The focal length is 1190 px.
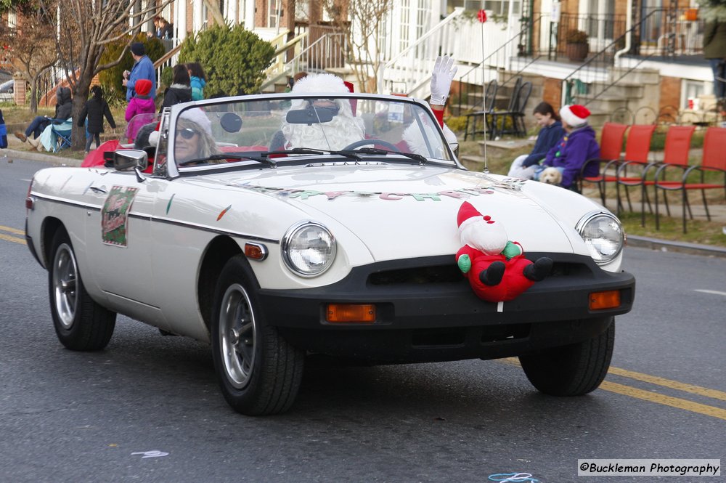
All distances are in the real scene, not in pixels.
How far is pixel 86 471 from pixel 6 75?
50.4 m

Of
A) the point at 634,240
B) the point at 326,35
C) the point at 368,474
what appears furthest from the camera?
the point at 326,35

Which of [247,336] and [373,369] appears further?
[373,369]

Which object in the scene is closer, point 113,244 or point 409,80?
point 113,244

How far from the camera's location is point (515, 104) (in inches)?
973

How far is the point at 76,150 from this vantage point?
87.9ft

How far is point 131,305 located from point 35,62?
113ft

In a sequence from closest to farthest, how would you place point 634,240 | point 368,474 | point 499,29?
point 368,474 < point 634,240 < point 499,29

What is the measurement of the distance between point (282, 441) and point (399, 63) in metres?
25.9

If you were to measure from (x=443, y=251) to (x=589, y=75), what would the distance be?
20471 mm

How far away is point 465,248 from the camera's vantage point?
492 cm

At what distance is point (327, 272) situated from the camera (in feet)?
16.0

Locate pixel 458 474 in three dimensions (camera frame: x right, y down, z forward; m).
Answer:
(0.36, 0.88, 4.51)

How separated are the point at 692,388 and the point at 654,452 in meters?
1.38

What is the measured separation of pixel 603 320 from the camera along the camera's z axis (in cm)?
531

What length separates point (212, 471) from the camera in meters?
4.55

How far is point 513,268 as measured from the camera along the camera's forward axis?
4930 millimetres

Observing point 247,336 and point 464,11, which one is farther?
point 464,11

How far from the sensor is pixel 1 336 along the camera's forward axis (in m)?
7.43

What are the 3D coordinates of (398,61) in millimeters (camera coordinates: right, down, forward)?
(897, -4585, 30281)

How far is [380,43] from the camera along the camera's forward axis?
31422 mm

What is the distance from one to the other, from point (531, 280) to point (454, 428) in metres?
0.77

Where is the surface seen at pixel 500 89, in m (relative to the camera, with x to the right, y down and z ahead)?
(3.09, -3.41, 26.70)
